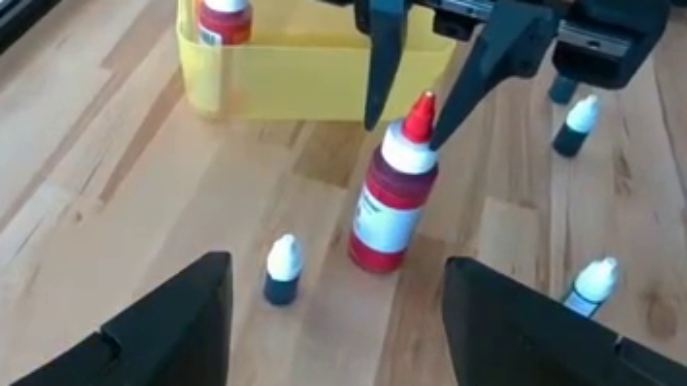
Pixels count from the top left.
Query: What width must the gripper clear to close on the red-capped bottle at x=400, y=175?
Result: Roughly 0.033 m.
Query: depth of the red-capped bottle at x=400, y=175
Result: Roughly 0.315 m.
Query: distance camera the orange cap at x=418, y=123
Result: Roughly 0.310 m.
